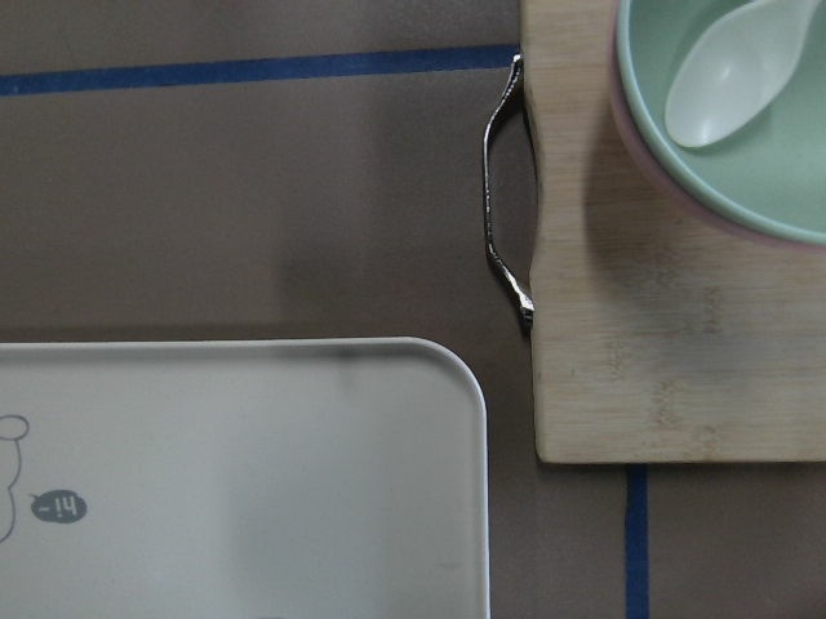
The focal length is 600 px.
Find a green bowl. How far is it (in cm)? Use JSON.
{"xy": [762, 177], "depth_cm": 22.0}
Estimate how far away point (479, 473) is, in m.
0.27
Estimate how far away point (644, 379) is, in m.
0.25
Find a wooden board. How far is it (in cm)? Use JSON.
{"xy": [680, 329], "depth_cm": 24.6}
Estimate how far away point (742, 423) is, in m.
0.25
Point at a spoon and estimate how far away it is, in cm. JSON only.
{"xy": [744, 58], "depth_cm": 20.8}
